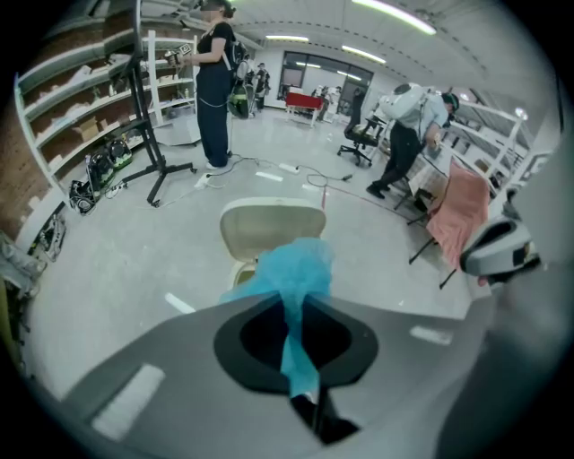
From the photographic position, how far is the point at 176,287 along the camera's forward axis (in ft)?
1.877

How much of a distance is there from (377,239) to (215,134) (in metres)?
1.741

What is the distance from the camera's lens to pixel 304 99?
2.568 metres

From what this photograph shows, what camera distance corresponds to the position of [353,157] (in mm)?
2213

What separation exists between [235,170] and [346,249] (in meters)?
1.264

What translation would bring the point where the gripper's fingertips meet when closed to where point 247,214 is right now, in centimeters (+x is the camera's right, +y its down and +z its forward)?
(-6.8, -6.6, 7.8)

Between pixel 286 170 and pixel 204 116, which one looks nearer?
pixel 204 116

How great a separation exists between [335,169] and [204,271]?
1.797 metres

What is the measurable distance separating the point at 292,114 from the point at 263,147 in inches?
136.39

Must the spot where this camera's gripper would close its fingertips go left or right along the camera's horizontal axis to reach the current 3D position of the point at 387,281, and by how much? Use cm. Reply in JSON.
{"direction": "right", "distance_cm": 70.2}

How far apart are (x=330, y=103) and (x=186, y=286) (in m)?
6.231

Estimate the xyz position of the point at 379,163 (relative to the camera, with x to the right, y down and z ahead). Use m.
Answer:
(1.926, -1.263, 2.411)

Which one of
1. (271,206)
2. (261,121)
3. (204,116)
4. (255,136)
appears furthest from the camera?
(261,121)

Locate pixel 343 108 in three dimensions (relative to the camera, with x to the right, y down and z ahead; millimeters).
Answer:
(2166, -4572, 4225)

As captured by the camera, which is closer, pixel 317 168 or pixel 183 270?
pixel 183 270

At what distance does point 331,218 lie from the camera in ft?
3.592

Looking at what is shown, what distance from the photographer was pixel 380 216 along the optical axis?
1.249 m

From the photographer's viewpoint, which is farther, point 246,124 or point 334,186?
point 246,124

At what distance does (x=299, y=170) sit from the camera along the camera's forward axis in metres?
1.478

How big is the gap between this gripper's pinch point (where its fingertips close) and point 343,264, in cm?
85.0

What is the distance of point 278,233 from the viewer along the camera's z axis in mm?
248

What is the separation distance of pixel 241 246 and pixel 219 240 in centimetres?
63.2

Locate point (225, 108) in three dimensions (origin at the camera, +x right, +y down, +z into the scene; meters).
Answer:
(-0.573, -1.046, 0.937)

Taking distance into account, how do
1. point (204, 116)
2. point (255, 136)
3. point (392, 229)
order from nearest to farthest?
point (204, 116) < point (392, 229) < point (255, 136)

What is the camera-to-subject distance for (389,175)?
1.289m

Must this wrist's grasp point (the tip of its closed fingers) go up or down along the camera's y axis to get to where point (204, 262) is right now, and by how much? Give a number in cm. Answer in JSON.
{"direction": "down", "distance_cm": 17.5}

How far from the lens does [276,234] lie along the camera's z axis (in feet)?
0.818
